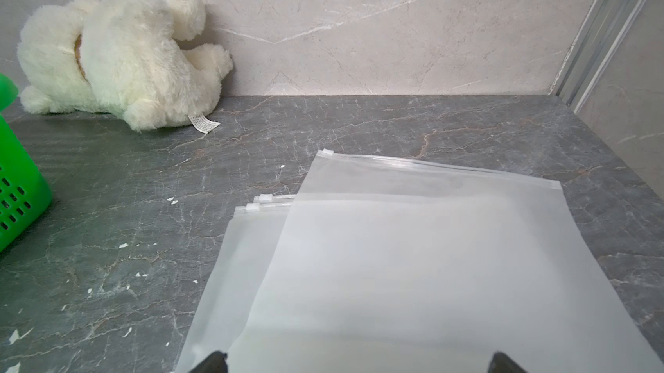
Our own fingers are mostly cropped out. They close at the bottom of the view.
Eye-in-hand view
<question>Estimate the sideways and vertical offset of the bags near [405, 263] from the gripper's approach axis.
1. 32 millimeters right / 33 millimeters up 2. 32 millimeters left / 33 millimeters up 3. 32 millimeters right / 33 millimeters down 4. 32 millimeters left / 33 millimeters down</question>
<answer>3</answer>
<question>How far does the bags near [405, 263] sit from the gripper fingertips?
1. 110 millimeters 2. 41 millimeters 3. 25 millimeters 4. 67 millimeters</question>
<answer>1</answer>
